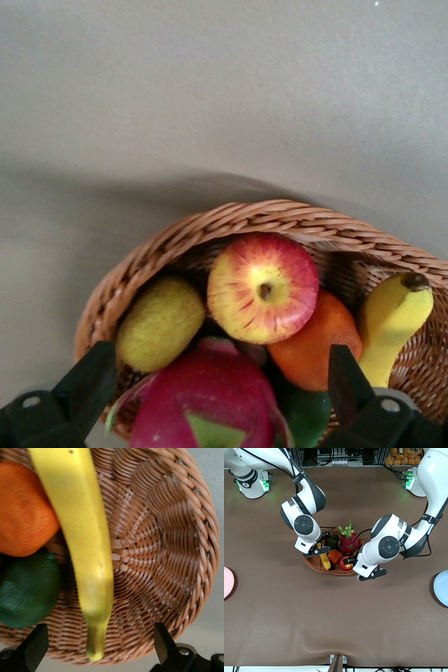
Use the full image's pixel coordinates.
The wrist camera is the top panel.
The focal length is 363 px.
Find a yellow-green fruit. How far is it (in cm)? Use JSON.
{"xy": [159, 323], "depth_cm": 22.3}
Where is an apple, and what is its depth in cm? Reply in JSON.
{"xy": [263, 288], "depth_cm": 21.4}
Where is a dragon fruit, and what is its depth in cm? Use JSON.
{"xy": [211, 396], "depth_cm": 22.1}
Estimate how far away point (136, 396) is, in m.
0.243
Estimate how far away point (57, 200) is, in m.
0.249
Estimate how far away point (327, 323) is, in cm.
24.4
